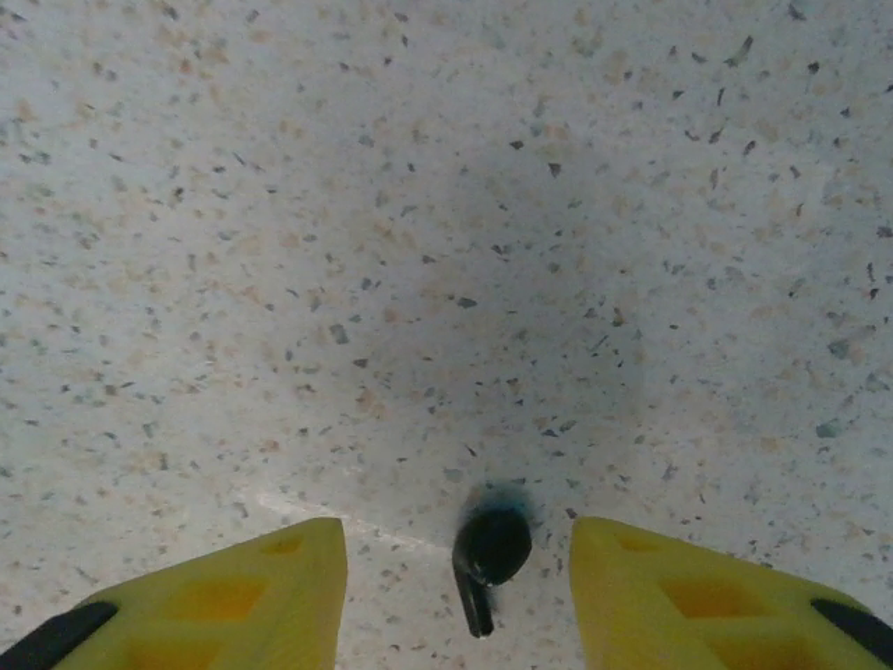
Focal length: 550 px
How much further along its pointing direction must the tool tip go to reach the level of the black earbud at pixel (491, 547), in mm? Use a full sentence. Along the gripper's pointing direction, the black earbud at pixel (491, 547) lies ahead of the fingertips by 17 mm.
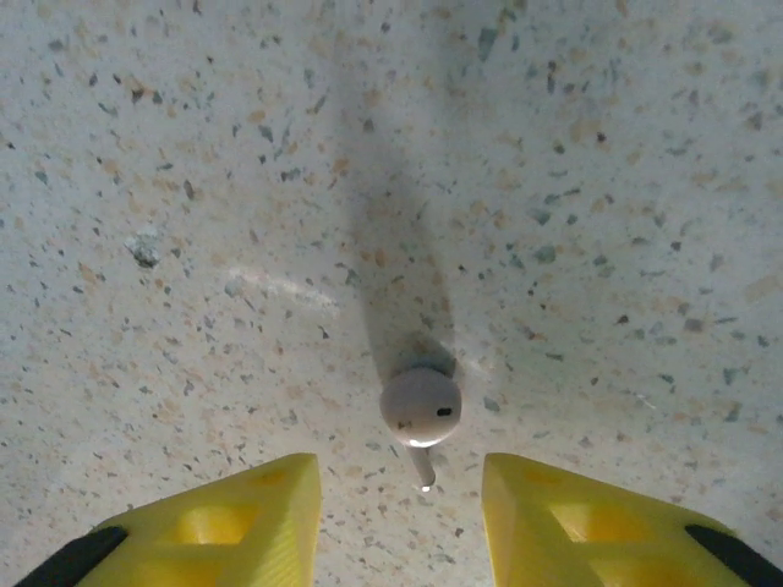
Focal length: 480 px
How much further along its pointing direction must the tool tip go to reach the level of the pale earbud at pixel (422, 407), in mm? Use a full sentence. Along the gripper's pointing direction, the pale earbud at pixel (422, 407) lies ahead of the fingertips by 8 mm.
